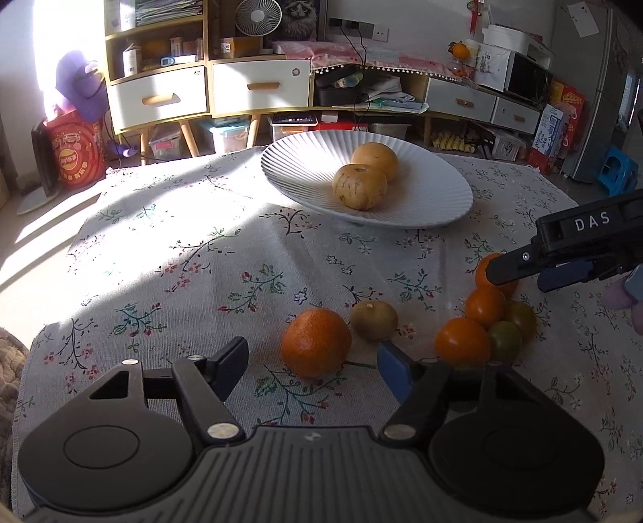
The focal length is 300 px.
Find the depth of the spot at (383,106).
Answer: From the viewpoint of this photo, the spot at (383,106) is 42.0 inches away.
Say how far the spot at (271,73) is from the spot at (113,227).
Answer: The segment joining the spot at (271,73) and the spot at (113,227) has a length of 37.3 inches.
Farther one, the spot at (113,227) or the spot at (197,275)?
Answer: Between the spot at (113,227) and the spot at (197,275), the one lying at greater depth is the spot at (113,227).
